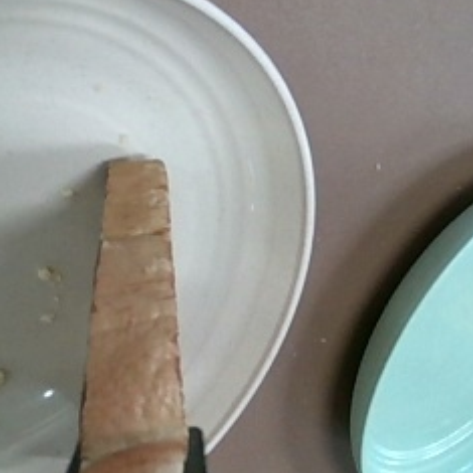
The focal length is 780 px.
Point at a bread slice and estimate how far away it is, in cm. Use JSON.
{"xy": [133, 329], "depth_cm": 15.5}
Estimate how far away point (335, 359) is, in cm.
35.1
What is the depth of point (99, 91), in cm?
21.4
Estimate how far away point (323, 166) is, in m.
0.292
